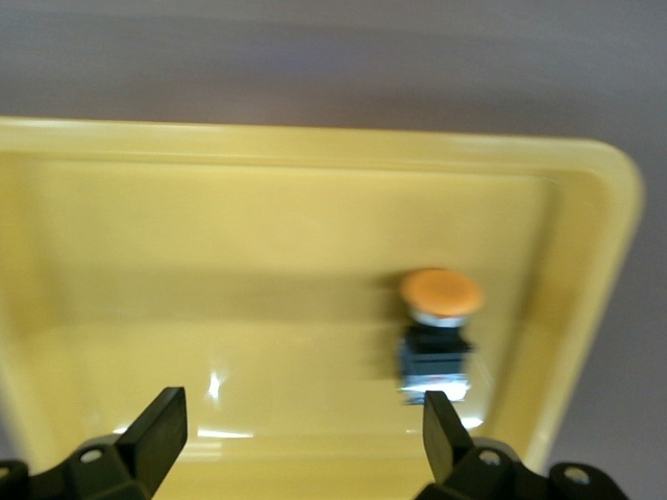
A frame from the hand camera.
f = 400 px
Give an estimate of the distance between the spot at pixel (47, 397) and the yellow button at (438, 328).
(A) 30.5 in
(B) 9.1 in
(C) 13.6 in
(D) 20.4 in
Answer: B
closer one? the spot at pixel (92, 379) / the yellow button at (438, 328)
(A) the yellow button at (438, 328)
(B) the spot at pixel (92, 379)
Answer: A
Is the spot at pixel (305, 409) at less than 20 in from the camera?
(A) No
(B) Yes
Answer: B
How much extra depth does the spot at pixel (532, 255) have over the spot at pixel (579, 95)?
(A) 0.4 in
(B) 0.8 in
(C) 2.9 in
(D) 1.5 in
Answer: D
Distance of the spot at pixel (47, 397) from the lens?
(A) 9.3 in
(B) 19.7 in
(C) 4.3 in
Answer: A
